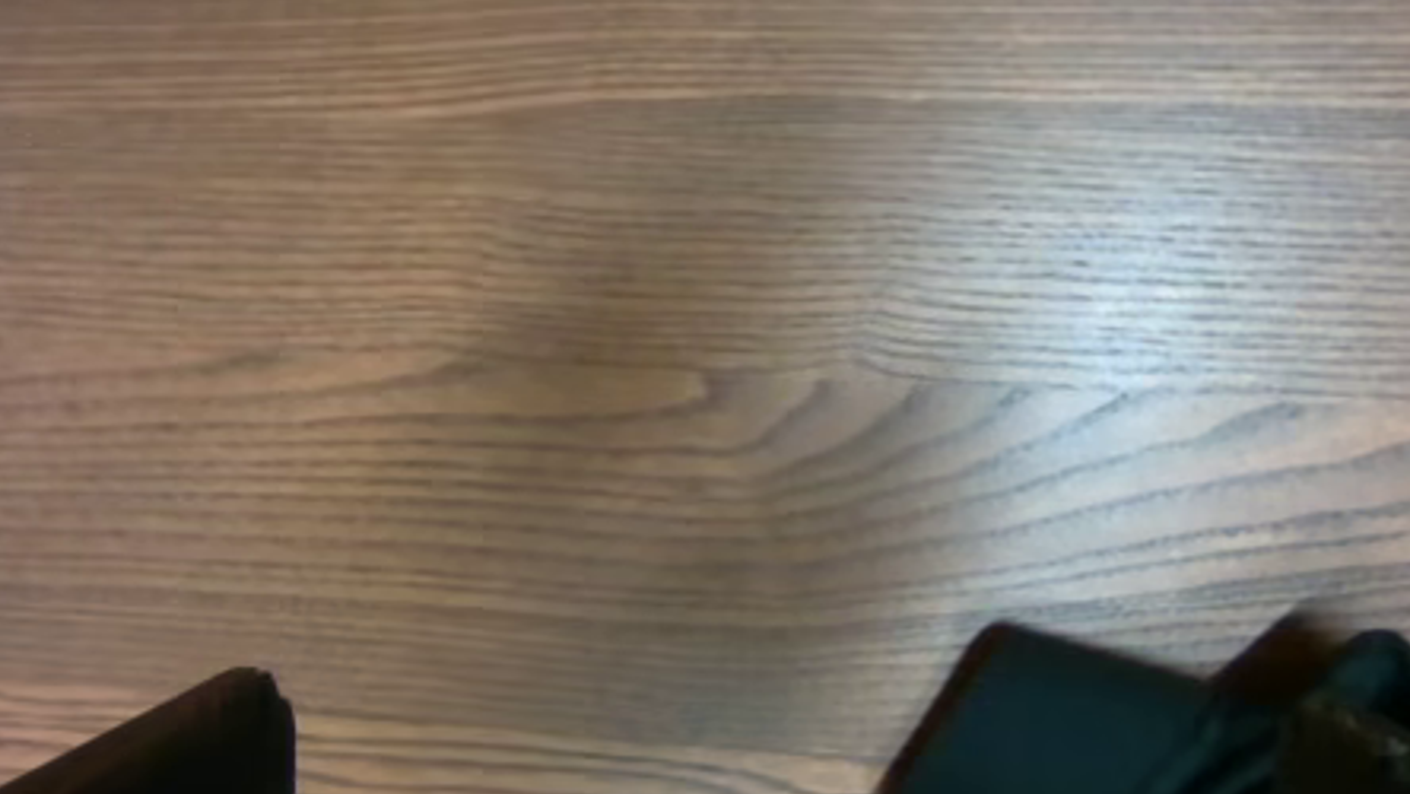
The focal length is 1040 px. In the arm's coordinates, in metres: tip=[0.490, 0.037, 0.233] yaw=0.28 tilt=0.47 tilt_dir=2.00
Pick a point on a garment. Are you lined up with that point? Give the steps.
Garment: at (1081, 786)
Spot straight below the gripper: (842, 475)
Error right in the picture ~ 0.072 m
Error up in the picture ~ -0.088 m
Picture right, in the arm's axes = (cos(yaw), sin(yaw)) = (cos(0.28), sin(0.28)) = (0.961, 0.276)
Picture up, in the arm's axes = (-sin(yaw), cos(yaw)) = (-0.276, 0.961)
Move = error right * picture right + error up * picture up = 0.072 * (0.961, 0.276) + (-0.088) * (-0.276, 0.961) = (0.093, -0.065) m
Goal = tip + move = (0.490, 0.037) + (0.093, -0.065) = (0.583, -0.028) m
Distance to move = sqrt(0.093**2 + (-0.065)**2) = 0.113 m
Lined up (within 0.02 m)? 0.113 >= 0.02, so no
